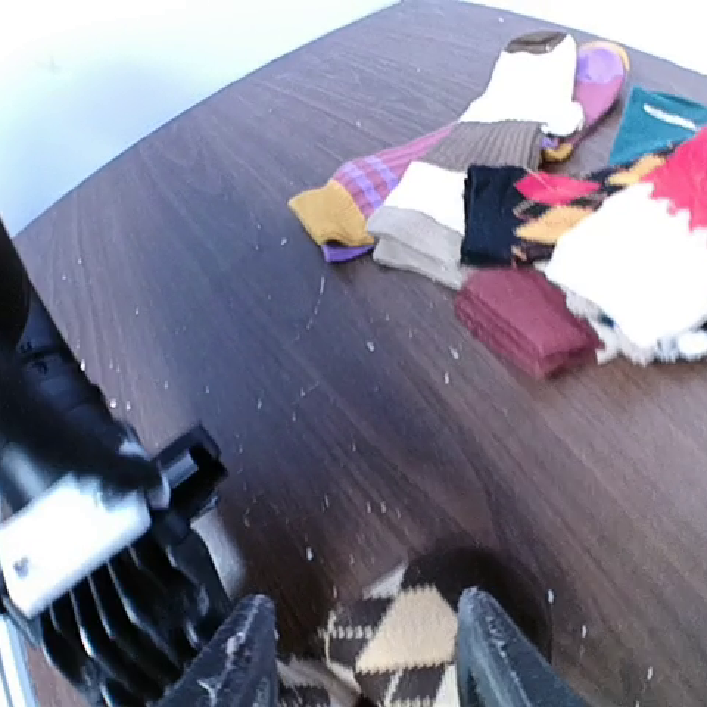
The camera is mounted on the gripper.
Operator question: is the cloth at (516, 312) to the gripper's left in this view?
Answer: no
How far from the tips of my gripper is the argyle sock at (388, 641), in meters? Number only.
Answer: 0.088
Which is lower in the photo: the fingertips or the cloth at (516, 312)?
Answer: the fingertips
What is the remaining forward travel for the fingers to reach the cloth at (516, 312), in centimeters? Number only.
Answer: 16.8
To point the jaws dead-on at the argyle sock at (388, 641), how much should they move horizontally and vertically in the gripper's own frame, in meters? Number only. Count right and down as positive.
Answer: [0.009, 0.076]
